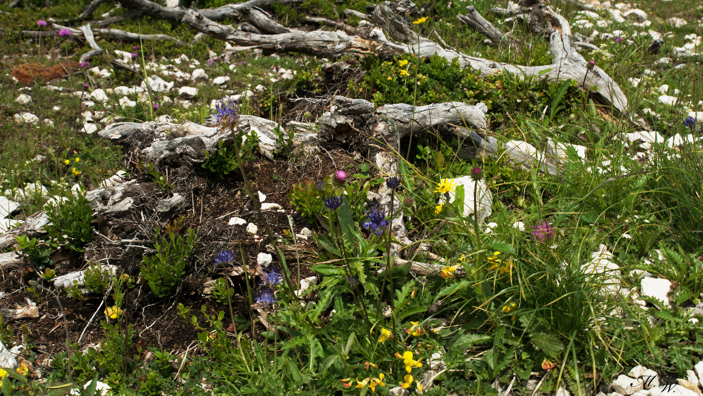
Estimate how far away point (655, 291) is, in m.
2.312
